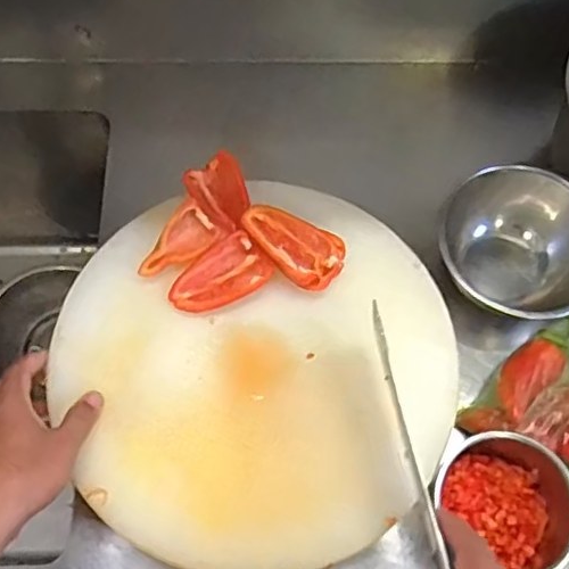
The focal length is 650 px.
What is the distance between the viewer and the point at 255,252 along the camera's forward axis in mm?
610

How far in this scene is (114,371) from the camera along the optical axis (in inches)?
22.60

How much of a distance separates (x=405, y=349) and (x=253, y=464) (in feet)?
0.55

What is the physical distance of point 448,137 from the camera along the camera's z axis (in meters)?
0.84

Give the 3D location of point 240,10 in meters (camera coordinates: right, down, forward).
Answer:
(-0.054, -0.334, 0.797)

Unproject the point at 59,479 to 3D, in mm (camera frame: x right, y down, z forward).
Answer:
(-166, 144, 479)

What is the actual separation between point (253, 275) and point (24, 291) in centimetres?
50.3

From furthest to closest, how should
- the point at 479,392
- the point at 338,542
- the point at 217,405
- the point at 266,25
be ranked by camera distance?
the point at 266,25 > the point at 479,392 > the point at 217,405 > the point at 338,542

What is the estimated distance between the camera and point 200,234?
61.1 centimetres

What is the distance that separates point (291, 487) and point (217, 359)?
0.428 feet

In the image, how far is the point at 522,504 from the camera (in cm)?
56.7

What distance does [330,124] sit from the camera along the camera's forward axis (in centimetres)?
86.8

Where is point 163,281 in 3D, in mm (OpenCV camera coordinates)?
(-111, -3, 597)

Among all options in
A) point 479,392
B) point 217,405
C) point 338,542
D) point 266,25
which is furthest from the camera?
point 266,25

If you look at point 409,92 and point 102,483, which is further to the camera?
point 409,92

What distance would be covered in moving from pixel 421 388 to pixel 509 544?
15.2 cm

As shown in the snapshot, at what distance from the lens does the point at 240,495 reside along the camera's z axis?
1.796 feet

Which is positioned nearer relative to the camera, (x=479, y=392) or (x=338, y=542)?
(x=338, y=542)

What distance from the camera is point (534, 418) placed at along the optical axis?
1.924ft

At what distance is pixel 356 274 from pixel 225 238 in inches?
5.00

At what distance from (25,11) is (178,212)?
16.77 inches

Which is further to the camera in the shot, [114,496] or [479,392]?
[479,392]

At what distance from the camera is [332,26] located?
807 mm
